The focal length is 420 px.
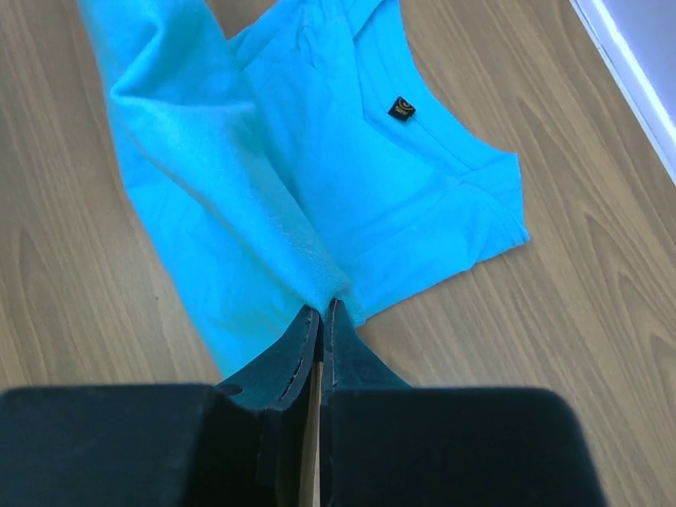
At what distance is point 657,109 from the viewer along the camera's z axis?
30.1cm

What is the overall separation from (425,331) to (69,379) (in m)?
0.255

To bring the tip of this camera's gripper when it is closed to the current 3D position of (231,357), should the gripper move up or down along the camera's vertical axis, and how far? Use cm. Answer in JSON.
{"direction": "down", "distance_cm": 4.3}

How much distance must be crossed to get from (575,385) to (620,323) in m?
0.052

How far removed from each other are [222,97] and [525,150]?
0.213 m

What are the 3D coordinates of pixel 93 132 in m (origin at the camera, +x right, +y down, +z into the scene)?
(-0.193, -0.097, 0.324)

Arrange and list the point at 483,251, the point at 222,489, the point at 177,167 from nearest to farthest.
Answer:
1. the point at 222,489
2. the point at 177,167
3. the point at 483,251

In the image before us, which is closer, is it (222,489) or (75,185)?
(222,489)

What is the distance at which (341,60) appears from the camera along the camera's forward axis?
1.020 feet

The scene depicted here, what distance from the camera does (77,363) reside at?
0.975 ft

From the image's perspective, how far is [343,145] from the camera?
0.996 feet

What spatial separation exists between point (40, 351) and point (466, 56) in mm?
384

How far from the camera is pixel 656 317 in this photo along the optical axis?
0.914ft

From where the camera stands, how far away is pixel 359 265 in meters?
0.289

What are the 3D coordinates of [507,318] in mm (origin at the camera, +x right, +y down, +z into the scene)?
(114, 42, 284)

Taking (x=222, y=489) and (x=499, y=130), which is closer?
(x=222, y=489)

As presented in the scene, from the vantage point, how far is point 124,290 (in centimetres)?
30.3

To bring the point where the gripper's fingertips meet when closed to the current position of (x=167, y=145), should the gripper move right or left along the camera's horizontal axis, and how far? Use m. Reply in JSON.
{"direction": "left", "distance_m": 0.055}

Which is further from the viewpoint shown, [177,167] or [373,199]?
[373,199]

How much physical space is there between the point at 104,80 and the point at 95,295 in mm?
163

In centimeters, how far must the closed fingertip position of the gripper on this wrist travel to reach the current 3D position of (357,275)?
13.9

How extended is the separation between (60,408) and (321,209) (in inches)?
10.53

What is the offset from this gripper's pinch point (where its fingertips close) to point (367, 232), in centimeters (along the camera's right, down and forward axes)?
(2.4, -3.6, 14.3)

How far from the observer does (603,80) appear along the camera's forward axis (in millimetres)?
305

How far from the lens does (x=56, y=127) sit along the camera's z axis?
1.070 ft

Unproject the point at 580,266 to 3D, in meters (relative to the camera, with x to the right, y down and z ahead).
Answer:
(0.166, 0.007, 0.286)

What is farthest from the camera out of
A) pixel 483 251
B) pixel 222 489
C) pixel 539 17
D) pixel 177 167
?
pixel 539 17
